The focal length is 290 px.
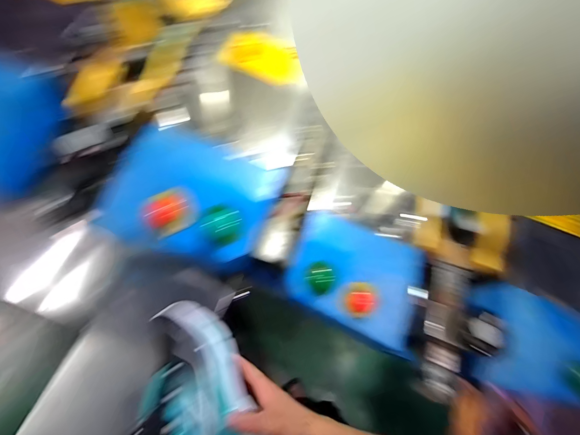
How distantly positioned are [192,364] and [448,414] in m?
1.411

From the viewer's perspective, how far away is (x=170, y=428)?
0.339 meters

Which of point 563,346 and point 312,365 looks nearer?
point 563,346

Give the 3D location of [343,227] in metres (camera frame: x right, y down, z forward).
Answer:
(0.094, 0.017, 0.506)

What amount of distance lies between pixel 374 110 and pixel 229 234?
490mm

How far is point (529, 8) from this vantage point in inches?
15.89

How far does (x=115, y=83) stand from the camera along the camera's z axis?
1.517 feet

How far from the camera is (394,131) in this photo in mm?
703

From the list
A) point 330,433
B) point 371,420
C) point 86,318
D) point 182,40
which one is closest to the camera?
point 330,433

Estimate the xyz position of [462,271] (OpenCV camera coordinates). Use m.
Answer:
(0.330, 0.104, 0.549)

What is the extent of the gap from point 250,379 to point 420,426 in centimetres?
129.5

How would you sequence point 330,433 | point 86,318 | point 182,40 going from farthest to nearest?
point 86,318 → point 182,40 → point 330,433

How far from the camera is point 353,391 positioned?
1.379 m

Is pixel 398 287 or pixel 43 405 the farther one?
pixel 43 405

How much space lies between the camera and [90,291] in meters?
0.705

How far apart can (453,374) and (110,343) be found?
752 mm

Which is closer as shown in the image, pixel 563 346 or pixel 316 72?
pixel 563 346

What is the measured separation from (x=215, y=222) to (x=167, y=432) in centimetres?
25.6

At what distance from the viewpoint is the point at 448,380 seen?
47.1 cm

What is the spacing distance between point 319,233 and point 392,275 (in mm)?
149

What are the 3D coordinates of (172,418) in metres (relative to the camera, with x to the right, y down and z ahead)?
(-0.141, 0.241, 0.346)

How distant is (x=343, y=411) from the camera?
135.6 cm

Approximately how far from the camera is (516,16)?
16.79 inches
